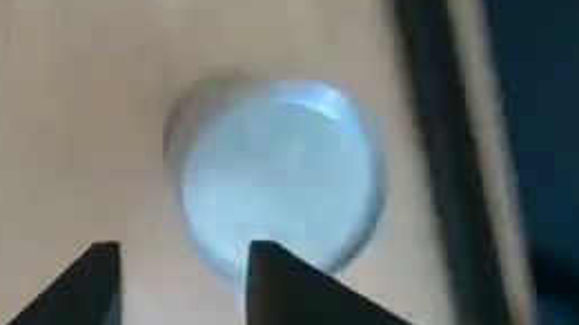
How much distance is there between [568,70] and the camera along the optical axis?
0.35m

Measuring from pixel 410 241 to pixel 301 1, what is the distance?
120mm

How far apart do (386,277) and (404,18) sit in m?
0.12

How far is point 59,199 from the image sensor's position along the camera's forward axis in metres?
0.31

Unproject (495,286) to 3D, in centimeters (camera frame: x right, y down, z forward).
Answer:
(8.7, 5.4, 34.4)

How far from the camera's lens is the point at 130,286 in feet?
1.07

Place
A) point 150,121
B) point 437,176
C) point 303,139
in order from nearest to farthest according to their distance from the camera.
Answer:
point 303,139, point 150,121, point 437,176

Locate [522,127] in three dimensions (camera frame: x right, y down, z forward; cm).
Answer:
(9.8, -1.5, 34.4)

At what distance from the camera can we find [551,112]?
0.35 m

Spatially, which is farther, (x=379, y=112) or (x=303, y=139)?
(x=379, y=112)

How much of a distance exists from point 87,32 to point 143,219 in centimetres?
8.8

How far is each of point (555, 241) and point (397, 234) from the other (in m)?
0.07

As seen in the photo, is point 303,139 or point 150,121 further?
point 150,121

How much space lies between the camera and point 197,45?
1.037 feet

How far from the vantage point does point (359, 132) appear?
23.4 cm

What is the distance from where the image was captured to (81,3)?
0.994 ft

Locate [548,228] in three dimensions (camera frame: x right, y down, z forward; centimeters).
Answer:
(11.2, 2.9, 35.5)

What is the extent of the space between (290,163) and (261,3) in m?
0.11

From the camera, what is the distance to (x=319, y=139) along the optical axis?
23.0cm

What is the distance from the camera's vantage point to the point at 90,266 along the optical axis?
9.1 cm

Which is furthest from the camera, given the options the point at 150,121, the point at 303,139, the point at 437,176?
the point at 437,176

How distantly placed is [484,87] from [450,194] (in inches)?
1.91
